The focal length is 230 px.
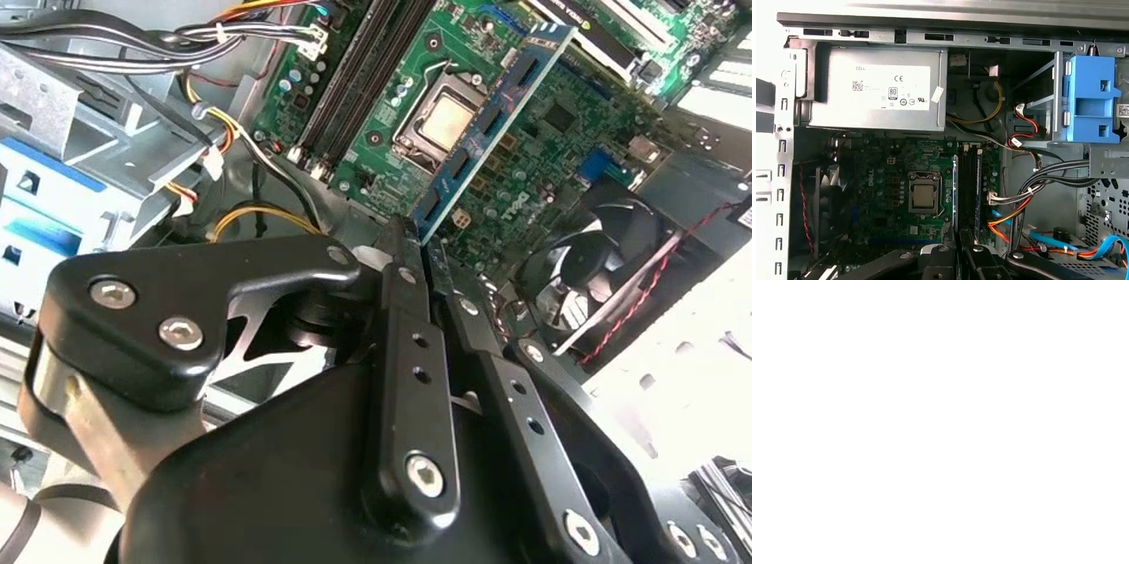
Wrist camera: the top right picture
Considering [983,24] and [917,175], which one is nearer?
[983,24]

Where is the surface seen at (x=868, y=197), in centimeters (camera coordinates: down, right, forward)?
(8.5, -11.5, 36.2)

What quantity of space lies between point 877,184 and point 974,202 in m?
0.153

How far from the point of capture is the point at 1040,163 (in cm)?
33.2

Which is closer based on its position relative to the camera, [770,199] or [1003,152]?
[770,199]

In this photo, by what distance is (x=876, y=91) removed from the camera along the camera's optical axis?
221 millimetres

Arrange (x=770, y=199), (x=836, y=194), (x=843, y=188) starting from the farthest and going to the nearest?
(x=843, y=188)
(x=836, y=194)
(x=770, y=199)

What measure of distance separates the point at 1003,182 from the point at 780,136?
298mm

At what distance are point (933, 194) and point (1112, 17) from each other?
0.975 feet

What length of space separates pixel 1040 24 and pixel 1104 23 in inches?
2.36

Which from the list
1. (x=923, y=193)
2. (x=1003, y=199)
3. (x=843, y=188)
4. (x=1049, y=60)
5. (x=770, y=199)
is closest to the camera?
(x=770, y=199)

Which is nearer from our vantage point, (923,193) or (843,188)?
(843,188)

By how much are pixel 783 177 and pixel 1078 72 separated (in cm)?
28.7

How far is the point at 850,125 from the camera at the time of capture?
0.726ft

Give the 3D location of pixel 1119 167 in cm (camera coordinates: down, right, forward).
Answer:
(2.4, 17.3, 22.2)

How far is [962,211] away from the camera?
361 mm

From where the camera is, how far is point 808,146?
235mm

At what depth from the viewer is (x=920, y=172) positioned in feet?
1.185

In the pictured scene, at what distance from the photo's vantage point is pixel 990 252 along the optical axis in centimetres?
10.8

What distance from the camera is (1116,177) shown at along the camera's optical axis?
8.75 inches

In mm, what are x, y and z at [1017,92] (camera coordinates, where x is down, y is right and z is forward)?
(-75, 112, 341)

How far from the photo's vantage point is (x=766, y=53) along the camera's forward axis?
1.217 ft
